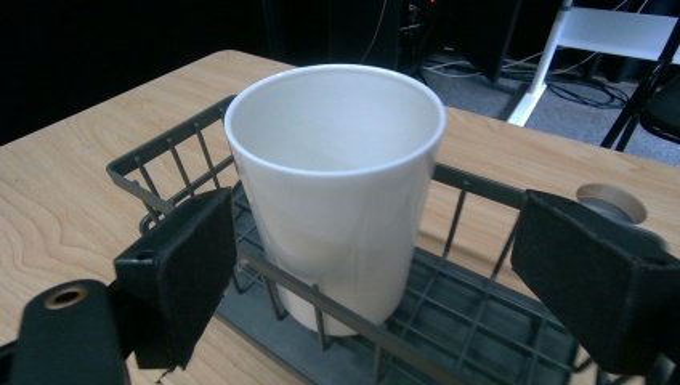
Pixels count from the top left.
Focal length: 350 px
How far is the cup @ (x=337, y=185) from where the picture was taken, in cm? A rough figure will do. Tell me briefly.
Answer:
The cup @ (x=337, y=185) lies at roughly 9 centimetres from the camera.
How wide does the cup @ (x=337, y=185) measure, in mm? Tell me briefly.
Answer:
Side to side, the width of the cup @ (x=337, y=185) is about 62 millimetres.
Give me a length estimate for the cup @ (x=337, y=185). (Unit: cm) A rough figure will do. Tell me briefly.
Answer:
Physically, the cup @ (x=337, y=185) is about 9 centimetres in length.
